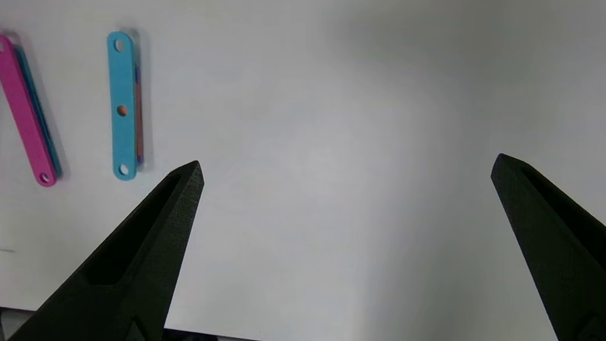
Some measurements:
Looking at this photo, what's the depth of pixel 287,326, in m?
Roughly 0.355 meters

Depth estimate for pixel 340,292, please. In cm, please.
Roughly 33.2 centimeters

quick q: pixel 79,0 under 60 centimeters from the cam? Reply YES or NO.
YES

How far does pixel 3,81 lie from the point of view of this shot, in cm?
Roughly 32.5 centimeters

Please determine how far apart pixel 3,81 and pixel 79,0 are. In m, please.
Roughly 0.098 meters

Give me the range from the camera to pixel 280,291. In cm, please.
Roughly 34.5 centimeters

